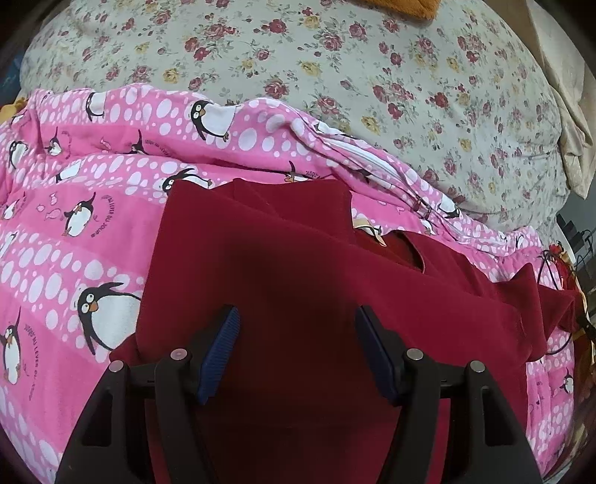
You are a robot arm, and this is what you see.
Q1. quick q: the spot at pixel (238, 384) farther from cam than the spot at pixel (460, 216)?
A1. no

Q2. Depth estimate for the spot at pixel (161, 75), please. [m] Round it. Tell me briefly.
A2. Roughly 0.19 meters.

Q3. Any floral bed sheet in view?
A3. yes

